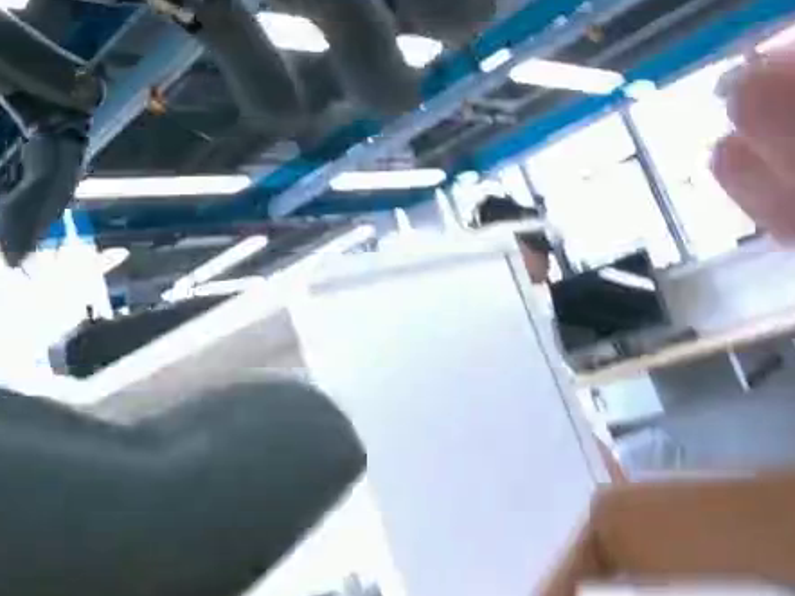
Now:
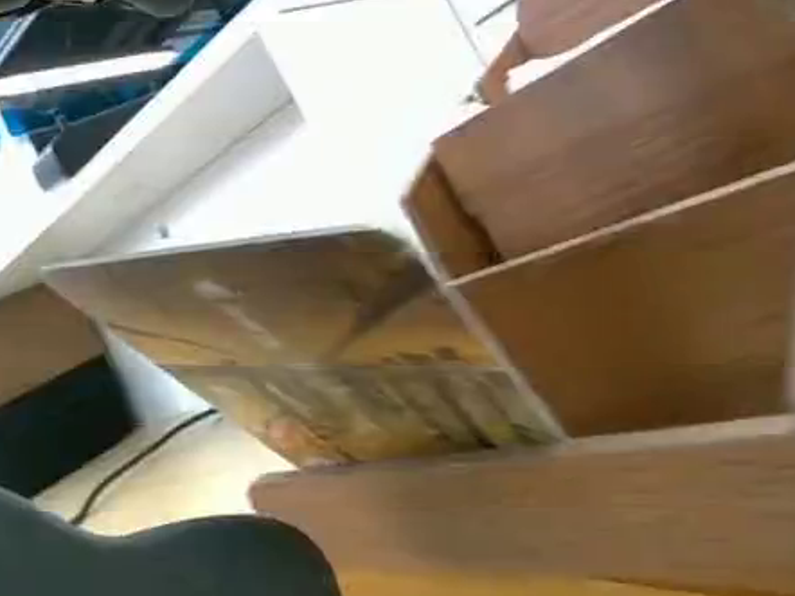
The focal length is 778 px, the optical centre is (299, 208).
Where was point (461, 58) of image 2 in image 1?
[518, 341]
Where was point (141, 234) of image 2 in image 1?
hidden
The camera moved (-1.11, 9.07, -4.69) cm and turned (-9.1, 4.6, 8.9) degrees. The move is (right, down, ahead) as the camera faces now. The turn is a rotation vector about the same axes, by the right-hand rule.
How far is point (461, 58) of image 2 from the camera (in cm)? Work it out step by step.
Same point in image 1: (518, 341)
Lens distortion: small
With the camera's turn undone = (518, 341) rotated by (9.1, -4.6, -8.9) degrees = (458, 186)
Disparity in y = 186 − 58 = 128 px
Pixels from centre = 186 − 208 = -22 px
Depth = (focal length × move down − pixels from centre × move ahead) ÷ disparity = (778 × 9.07 − (-22) × (-4.69)) ÷ 128 = (7056.46 − 103.18) ÷ 128 = 6953.28 ÷ 128 = 54.3 cm
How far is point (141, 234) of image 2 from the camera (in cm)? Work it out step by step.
Same point in image 1: hidden, so can't triangulate
Depth by eye ≈ 85.1 cm
